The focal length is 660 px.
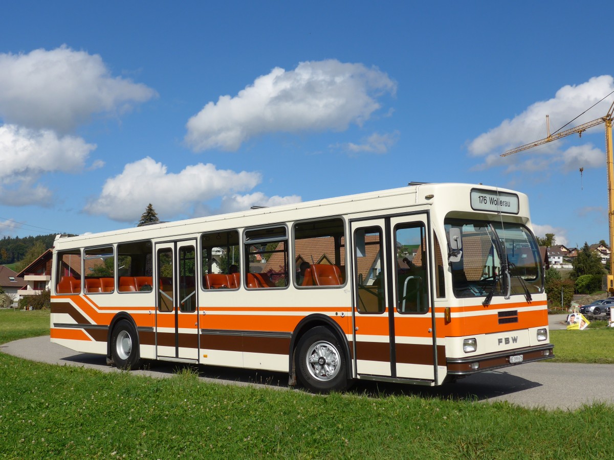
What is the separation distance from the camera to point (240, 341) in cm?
1150

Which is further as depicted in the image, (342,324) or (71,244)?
(71,244)

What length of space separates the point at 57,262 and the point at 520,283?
38.1ft

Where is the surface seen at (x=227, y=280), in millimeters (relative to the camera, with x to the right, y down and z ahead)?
(-1425, 908, 11953)

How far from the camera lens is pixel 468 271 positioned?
875cm

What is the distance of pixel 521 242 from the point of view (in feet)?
31.9

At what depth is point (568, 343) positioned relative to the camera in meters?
17.6

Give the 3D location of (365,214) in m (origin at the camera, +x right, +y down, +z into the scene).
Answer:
(0.83, -0.22, 9.53)

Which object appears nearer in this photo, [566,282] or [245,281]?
[245,281]

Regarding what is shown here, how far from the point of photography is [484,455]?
5.55 m

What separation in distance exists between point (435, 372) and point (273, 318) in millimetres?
3256

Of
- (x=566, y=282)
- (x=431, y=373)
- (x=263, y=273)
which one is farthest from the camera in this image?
(x=566, y=282)

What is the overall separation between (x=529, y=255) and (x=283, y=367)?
4166 mm

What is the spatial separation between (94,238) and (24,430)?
879 cm

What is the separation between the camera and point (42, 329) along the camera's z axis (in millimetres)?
30031

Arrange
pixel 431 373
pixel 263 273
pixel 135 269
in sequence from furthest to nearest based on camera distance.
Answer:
1. pixel 135 269
2. pixel 263 273
3. pixel 431 373

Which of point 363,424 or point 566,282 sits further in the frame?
point 566,282

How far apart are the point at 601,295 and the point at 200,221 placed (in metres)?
67.2

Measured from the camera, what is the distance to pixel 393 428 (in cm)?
658

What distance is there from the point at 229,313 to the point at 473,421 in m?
6.02

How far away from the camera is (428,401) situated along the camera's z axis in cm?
796

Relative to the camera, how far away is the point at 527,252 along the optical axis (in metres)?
9.74

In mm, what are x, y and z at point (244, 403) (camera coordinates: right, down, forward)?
(-771, 2130, 8156)
